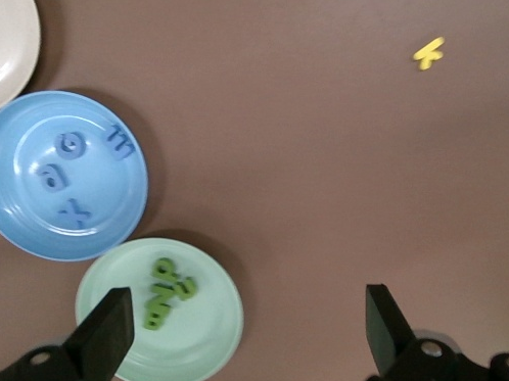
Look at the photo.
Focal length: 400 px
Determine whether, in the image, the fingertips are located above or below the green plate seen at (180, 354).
Above.
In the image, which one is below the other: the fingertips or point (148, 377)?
Point (148, 377).
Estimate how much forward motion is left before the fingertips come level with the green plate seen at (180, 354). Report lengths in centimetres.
Around 31.1 cm.
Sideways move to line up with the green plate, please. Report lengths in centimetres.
10.9 cm left.
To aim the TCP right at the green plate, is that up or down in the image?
Down.
